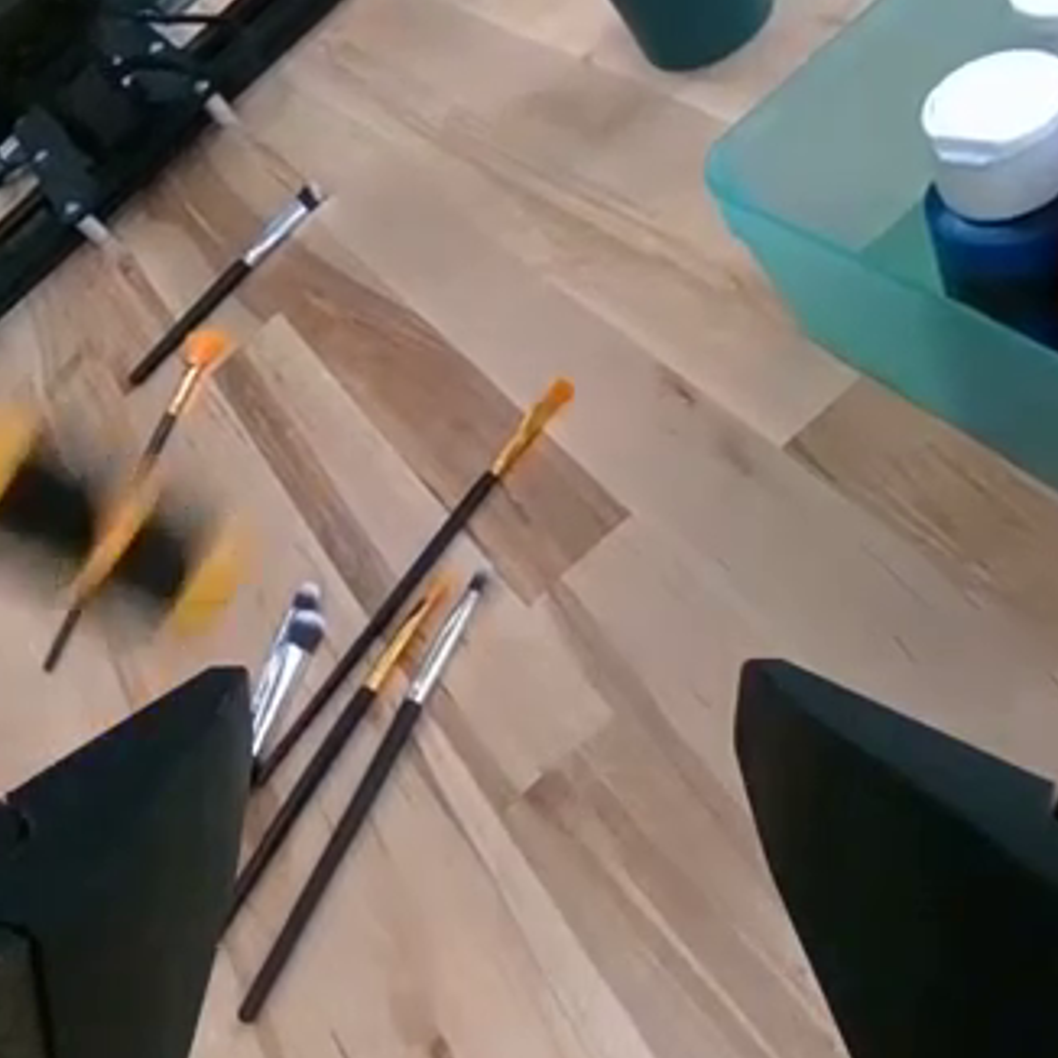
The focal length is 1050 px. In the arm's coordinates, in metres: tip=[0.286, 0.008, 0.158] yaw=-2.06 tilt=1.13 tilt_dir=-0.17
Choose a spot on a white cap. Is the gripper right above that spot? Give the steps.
White cap: at (1001, 115)
Where the gripper would land: (914, 1019)
Offset right in the picture ≈ 0.078 m
Offset up in the picture ≈ 0.134 m
Picture right, in the arm's axes = (cos(yaw), sin(yaw)) = (cos(-2.06), sin(-2.06)) = (-0.470, -0.883)
Picture up, in the arm's axes = (-sin(yaw), cos(yaw)) = (0.883, -0.470)
Move = offset right * picture right + offset up * picture up = 0.078 * (-0.470, -0.883) + 0.134 * (0.883, -0.470) = (0.082, -0.132) m
New position = tip + move = (0.286, 0.008) + (0.082, -0.132) = (0.368, -0.124) m
Distance to move = sqrt(0.082^2 + (-0.132)^2) = 0.155 m
Lined up (within 0.02 m)? 0.155 >= 0.02, so no
